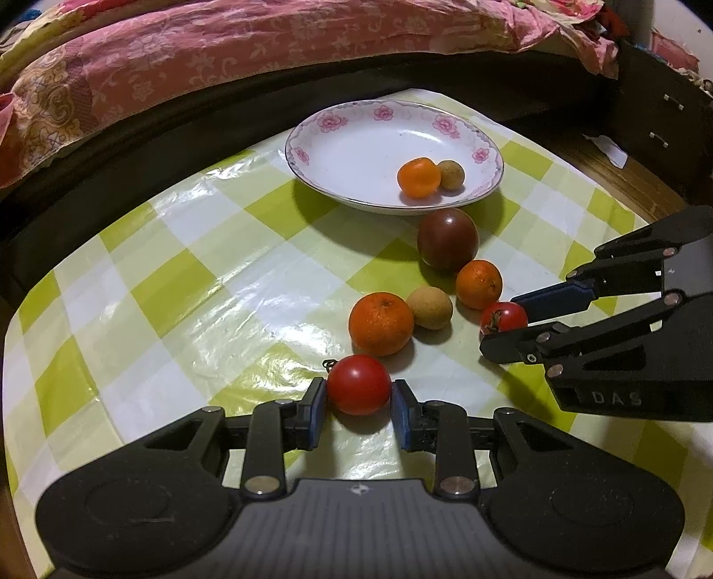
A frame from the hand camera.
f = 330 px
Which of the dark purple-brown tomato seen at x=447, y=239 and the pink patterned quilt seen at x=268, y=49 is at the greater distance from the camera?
the pink patterned quilt
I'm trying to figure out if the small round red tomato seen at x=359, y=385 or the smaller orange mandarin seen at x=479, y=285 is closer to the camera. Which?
the small round red tomato
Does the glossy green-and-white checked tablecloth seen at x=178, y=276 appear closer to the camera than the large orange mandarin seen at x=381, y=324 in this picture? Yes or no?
no
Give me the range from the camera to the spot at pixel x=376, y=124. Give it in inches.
11.6 in
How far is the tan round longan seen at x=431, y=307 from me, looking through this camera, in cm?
17.6 cm
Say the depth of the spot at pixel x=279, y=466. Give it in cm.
6.7 cm
